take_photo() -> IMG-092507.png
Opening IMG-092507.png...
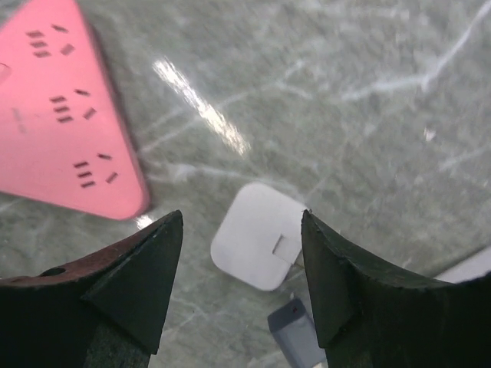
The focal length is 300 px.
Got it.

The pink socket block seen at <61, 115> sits 18.0 cm from the camera.
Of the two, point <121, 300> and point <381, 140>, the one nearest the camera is point <121, 300>.
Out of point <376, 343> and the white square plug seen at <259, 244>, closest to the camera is point <376, 343>.
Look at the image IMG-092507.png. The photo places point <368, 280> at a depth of 6.7 cm.
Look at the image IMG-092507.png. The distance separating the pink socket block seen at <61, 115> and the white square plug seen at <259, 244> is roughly 14.7 cm.
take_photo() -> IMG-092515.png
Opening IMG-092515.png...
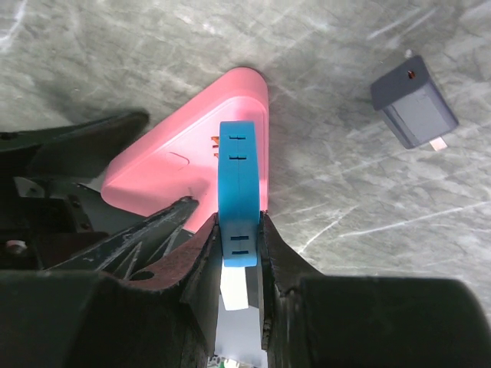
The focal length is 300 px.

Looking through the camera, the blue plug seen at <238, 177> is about 12.0 cm away.
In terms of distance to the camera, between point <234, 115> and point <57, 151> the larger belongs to point <57, 151>.
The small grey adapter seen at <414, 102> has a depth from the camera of 14.3 cm.
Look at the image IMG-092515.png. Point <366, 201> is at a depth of 24.1 cm.
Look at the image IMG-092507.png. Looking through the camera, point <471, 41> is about 22.8 cm away.
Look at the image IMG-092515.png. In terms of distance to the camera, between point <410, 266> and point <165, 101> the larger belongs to point <410, 266>.
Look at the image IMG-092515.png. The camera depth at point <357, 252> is 30.0 cm.
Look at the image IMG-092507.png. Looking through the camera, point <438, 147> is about 22.6 cm away.
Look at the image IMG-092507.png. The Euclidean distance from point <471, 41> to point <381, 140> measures 10.5 cm.
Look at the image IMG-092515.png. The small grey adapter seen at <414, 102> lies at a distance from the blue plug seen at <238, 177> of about 9.3 cm.
